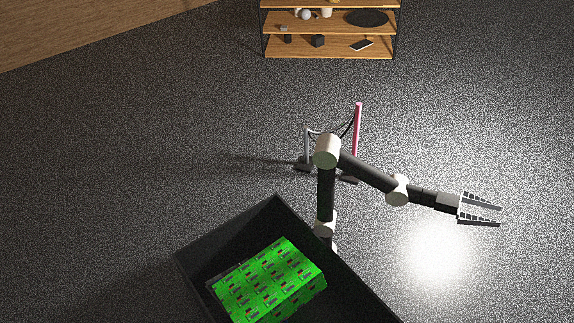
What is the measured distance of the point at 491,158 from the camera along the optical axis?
171.5cm

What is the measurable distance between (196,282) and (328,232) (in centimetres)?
49.7

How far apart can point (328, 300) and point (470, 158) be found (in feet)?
3.092

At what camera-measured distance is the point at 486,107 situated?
1.977m

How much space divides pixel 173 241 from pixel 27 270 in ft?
1.759

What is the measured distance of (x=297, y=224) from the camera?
1297 mm

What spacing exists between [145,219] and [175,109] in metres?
0.748

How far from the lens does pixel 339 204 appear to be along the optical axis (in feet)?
5.166

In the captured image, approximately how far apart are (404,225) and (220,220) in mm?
724

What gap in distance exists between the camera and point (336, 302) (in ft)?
4.181

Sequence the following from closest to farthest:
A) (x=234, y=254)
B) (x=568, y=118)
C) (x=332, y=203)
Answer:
(x=332, y=203) → (x=234, y=254) → (x=568, y=118)

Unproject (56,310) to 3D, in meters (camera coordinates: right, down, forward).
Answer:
(-0.787, 0.507, 1.308)

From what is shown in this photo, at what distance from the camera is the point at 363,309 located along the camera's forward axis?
1162 millimetres

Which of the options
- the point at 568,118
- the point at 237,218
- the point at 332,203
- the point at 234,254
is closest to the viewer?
the point at 332,203

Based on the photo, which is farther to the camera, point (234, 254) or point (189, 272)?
point (234, 254)

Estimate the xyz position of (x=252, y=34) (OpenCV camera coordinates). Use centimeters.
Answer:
(-24.0, -89.2, 269.4)

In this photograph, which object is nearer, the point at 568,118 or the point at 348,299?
the point at 348,299

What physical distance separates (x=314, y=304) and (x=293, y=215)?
0.302 meters

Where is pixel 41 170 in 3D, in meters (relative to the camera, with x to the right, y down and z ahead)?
(-1.153, 0.044, 1.807)

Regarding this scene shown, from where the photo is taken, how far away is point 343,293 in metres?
1.240

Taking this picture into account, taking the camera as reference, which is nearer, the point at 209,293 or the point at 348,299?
the point at 348,299

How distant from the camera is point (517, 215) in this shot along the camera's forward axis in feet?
4.893

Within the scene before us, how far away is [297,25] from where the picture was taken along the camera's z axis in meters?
2.378
